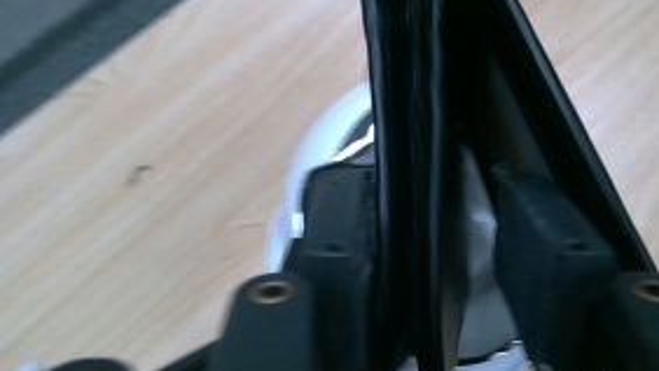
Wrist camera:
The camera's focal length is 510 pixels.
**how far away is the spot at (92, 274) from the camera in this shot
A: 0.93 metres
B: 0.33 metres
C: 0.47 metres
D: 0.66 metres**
B

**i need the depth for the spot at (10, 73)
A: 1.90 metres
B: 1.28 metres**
B

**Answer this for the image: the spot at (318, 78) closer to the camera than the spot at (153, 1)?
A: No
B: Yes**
B

